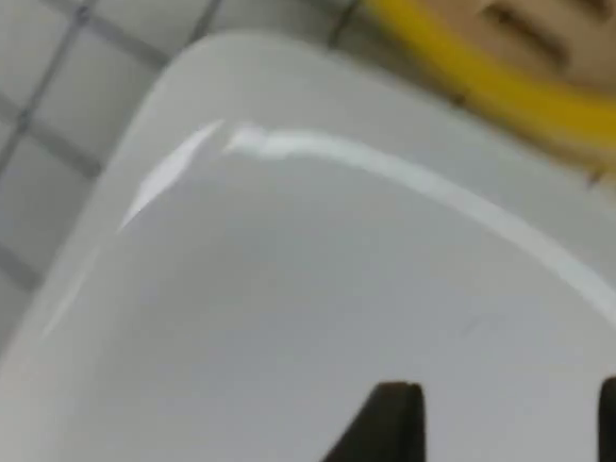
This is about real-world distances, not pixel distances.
distance the spot at (167, 103) to the spot at (195, 431) = 10.7 cm
distance camera to the spot at (195, 431) = 31.4 cm
measured depth of the spot at (517, 164) = 25.8 cm
